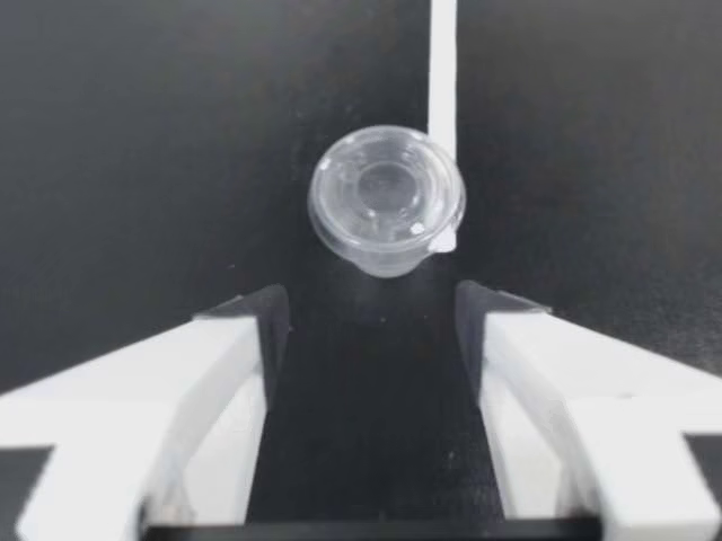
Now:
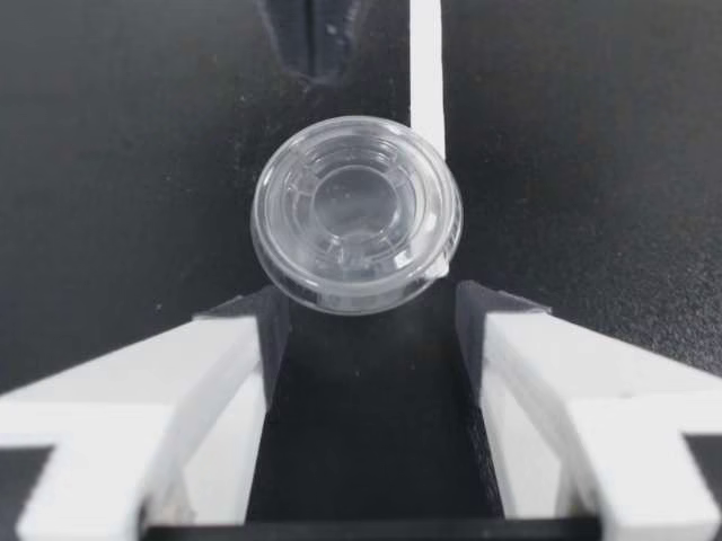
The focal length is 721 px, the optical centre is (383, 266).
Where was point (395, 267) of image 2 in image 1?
[412, 234]
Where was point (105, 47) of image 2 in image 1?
[190, 72]
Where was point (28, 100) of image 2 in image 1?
[130, 111]
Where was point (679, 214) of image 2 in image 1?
[639, 206]
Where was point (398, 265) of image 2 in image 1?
[414, 233]
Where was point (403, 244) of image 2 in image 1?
[418, 219]
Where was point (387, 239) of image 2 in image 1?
[407, 215]
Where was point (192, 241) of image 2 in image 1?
[258, 220]
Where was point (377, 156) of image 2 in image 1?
[403, 155]
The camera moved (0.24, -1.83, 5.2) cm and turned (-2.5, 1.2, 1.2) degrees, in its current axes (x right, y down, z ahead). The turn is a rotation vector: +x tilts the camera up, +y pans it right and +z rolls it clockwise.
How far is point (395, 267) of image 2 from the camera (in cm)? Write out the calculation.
In image 1: (412, 234)
Lens distortion: small
Corrected for the turn = (412, 234) rotated by (2.5, -1.2, -1.2) degrees = (396, 202)
Disparity in y = 202 - 267 = -65 px
Pixels from centre = 202 - 266 = -64 px
Depth = (focal length * move down - pixels from centre * move ahead) / disparity = (721 * (-1.83) - (-64) * 5.2) / (-65) = (-1319.43 - (-332.8)) / (-65) = -986.63 / (-65) = 15.2 cm
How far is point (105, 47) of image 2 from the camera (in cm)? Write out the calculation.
In image 1: (190, 72)
Lens distortion: small
Corrected for the turn = (190, 72) rotated by (2.5, -1.2, -1.2) degrees = (167, 41)
Disparity in x = 167 - 105 = 62 px
Pixels from centre = 167 - 383 = -216 px
Depth = (focal length * move right - pixels from centre * move ahead) / disparity = (721 * 0.24 - (-216) * 5.2) / 62 = (173.04 - (-1123.2)) / 62 = 1296.24 / 62 = 20.9 cm
